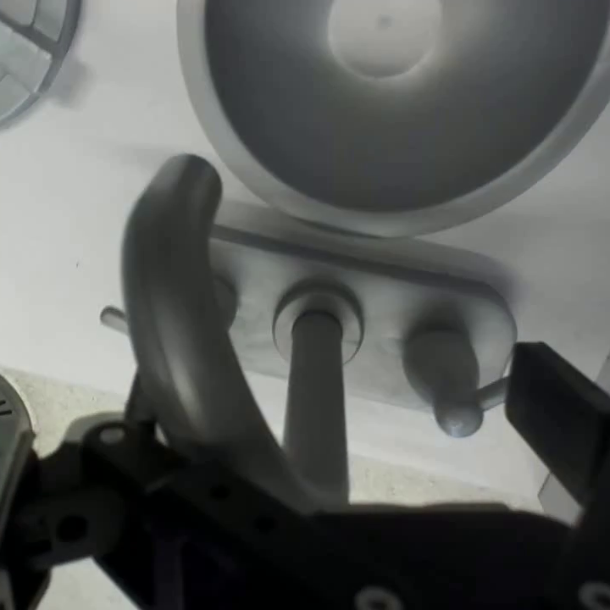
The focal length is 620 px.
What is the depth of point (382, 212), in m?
0.269
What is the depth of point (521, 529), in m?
0.092
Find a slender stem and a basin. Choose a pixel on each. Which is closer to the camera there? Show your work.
Slender stem: pixel (318, 402), depth ≈ 21.0 cm
Basin: pixel (410, 223), depth ≈ 26.7 cm
Depths: 21.0 < 26.7
Closer: slender stem
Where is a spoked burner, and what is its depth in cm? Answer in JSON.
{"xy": [0, 43], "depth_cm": 26.1}
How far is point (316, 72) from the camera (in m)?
0.261
